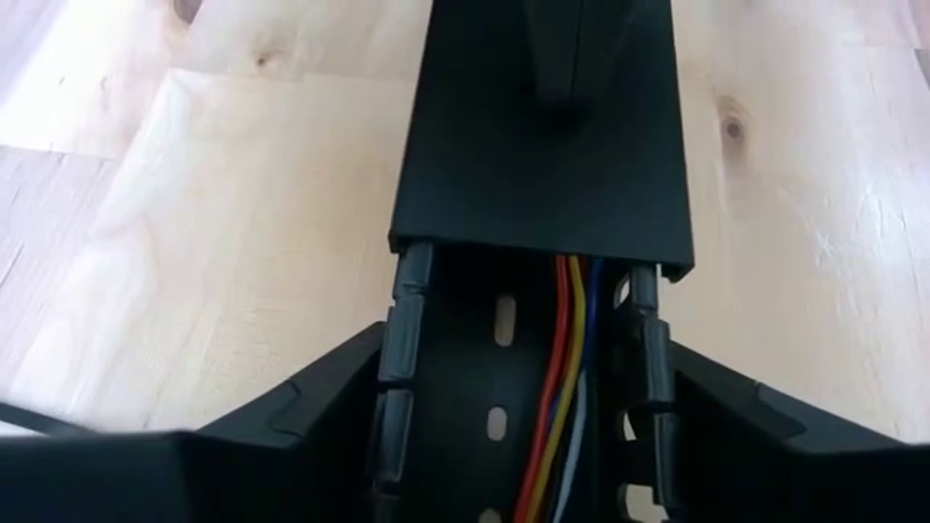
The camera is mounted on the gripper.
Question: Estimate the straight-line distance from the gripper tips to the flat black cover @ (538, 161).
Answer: The Euclidean distance from the gripper fingertips to the flat black cover @ (538, 161) is 46 millimetres.

